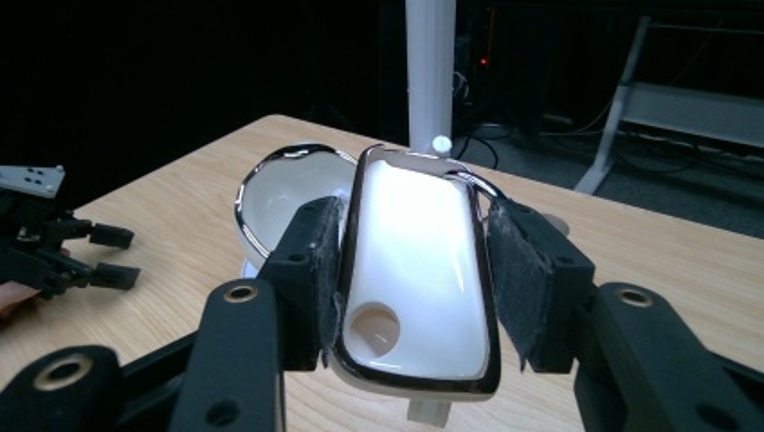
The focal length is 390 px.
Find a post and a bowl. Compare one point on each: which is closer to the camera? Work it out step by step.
Post: pixel (431, 72), depth: about 16.9 cm
Bowl: pixel (289, 193), depth: about 38.3 cm
Compare the depths: 16.9 < 38.3
Closer: post
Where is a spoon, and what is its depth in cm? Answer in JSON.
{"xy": [415, 270], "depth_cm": 8.5}
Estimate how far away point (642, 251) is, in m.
0.39
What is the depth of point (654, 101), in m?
1.36
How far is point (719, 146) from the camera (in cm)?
162.6
